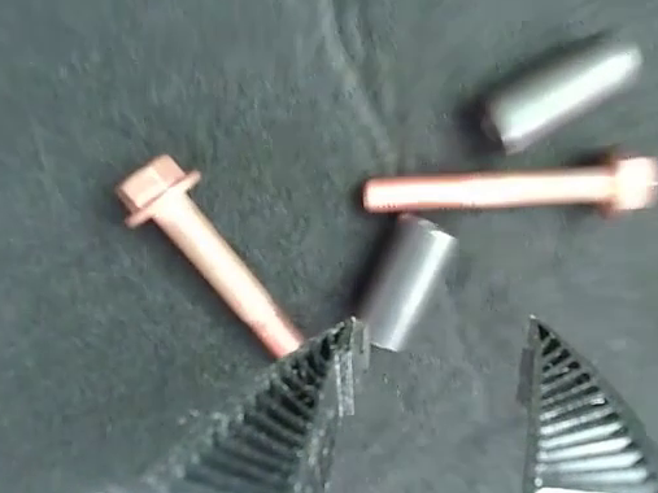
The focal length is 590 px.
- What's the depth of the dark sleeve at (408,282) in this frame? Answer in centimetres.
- 17.8 cm
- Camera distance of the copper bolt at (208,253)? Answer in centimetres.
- 16.6 cm
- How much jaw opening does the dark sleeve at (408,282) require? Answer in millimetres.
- 19 mm
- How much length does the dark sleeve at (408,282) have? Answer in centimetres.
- 4.2 cm
